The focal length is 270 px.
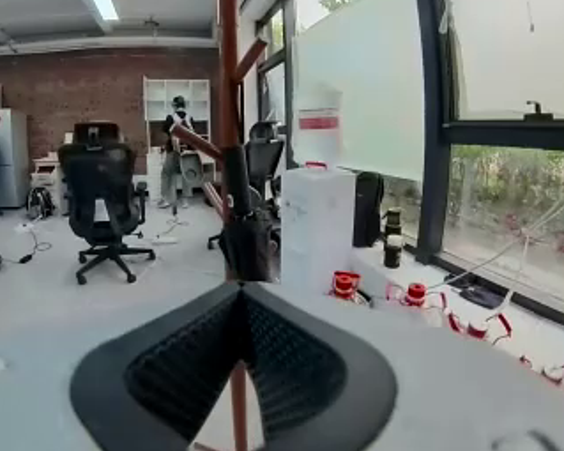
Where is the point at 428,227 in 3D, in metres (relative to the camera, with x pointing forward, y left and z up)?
(1.303, -0.733, -0.035)

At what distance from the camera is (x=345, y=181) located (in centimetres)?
130.4

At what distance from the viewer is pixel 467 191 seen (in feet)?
3.823

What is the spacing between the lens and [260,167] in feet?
6.871

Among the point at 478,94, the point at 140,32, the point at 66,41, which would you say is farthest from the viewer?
the point at 140,32

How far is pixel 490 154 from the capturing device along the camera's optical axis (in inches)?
39.72

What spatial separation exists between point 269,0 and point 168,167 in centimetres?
242.8

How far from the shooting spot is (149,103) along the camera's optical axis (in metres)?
3.319

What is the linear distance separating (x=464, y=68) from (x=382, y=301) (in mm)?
1134

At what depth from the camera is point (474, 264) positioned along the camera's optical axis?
47.25 inches

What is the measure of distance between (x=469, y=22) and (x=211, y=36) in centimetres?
386.9

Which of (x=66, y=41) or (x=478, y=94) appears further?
(x=66, y=41)

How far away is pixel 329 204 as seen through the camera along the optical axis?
4.243ft

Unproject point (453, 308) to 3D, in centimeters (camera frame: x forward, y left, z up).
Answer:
(102.6, -68.2, -35.8)

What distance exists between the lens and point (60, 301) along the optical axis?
142.8 centimetres

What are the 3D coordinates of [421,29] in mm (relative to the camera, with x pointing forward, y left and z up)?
(989, -709, 879)

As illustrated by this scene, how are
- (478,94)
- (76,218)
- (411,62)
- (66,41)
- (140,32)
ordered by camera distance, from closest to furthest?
(478,94)
(411,62)
(76,218)
(66,41)
(140,32)

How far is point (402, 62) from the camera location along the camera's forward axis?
1.250 meters

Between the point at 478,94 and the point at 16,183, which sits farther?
the point at 16,183

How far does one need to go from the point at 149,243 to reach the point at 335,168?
75.35 inches

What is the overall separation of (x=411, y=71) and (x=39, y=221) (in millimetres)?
3907

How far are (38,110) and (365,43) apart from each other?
4.552 m

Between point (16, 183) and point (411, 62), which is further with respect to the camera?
point (16, 183)
